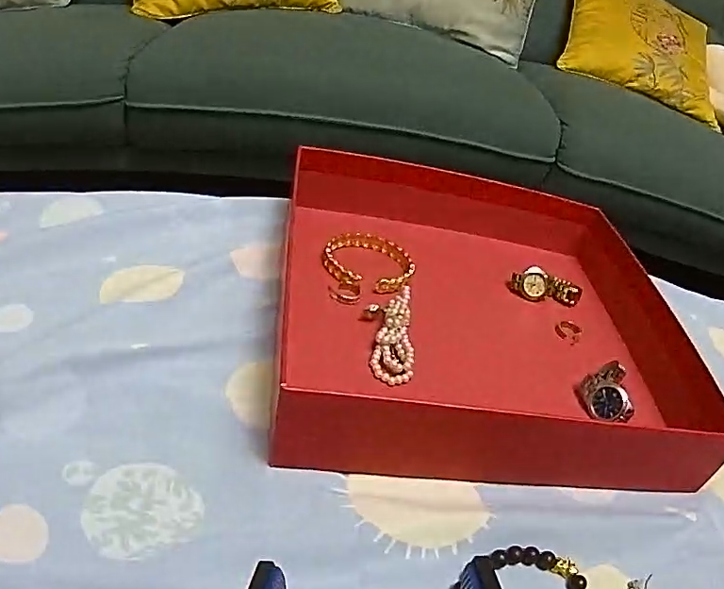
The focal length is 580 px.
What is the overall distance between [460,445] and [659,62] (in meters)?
1.30

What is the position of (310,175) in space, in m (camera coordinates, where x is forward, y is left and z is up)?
(0.412, 0.036, 0.086)

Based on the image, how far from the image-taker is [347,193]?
0.42 meters

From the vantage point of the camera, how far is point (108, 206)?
389 mm

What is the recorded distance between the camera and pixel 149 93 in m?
0.83

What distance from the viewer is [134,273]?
332 millimetres

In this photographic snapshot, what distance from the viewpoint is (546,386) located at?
323 mm

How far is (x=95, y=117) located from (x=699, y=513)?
0.93 metres

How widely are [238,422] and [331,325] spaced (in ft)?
0.29

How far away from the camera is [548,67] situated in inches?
47.07

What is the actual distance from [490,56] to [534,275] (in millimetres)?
941

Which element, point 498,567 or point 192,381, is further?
point 192,381

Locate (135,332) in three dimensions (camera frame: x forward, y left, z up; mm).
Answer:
(292, 119, -16)

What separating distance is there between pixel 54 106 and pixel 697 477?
3.102 ft

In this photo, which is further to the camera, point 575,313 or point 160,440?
point 575,313

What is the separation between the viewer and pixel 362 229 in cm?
41.7

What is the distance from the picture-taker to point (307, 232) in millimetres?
399

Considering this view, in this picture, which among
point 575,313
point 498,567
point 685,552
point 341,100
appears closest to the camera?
point 498,567

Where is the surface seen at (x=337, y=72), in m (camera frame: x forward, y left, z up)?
(0.879, 0.038, 0.354)

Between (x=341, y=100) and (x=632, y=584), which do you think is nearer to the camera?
(x=632, y=584)

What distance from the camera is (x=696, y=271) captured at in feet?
3.59

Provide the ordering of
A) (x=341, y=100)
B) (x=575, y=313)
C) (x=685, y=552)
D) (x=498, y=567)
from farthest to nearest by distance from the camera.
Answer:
1. (x=341, y=100)
2. (x=575, y=313)
3. (x=685, y=552)
4. (x=498, y=567)

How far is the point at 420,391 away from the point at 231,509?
0.12 m
